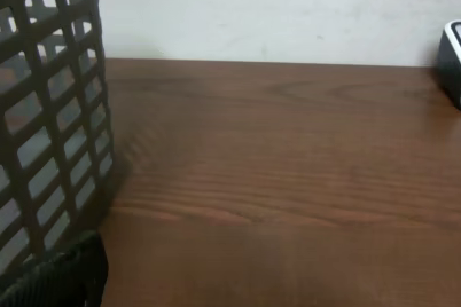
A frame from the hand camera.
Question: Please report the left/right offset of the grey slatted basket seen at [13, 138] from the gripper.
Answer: Estimate: 13.7cm left.

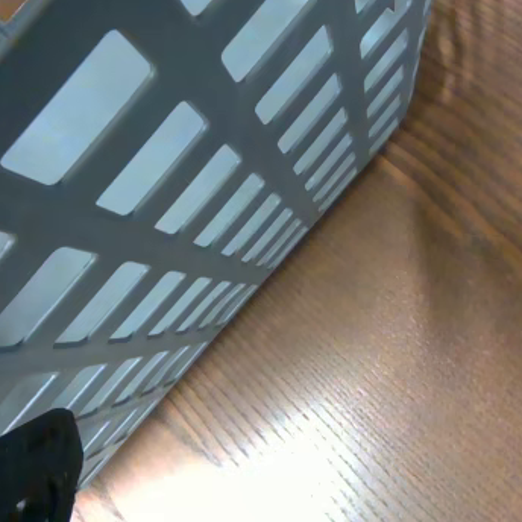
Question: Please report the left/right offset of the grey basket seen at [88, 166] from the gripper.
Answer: Estimate: 3.6cm left.

